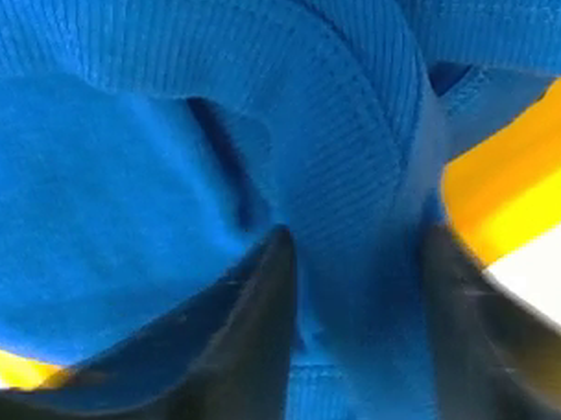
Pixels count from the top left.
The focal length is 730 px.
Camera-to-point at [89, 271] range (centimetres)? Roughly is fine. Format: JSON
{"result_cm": 16}
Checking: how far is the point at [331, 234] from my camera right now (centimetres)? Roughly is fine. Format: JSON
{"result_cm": 13}
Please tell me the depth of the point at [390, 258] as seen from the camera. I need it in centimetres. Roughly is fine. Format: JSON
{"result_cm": 13}
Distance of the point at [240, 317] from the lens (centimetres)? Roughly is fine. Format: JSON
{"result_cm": 10}
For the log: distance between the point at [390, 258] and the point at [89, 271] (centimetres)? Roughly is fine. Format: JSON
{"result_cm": 7}
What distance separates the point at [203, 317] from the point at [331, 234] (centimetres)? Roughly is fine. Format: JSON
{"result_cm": 4}
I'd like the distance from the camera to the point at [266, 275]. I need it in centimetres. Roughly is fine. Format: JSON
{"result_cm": 11}
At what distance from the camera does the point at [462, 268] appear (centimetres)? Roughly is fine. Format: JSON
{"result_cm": 11}
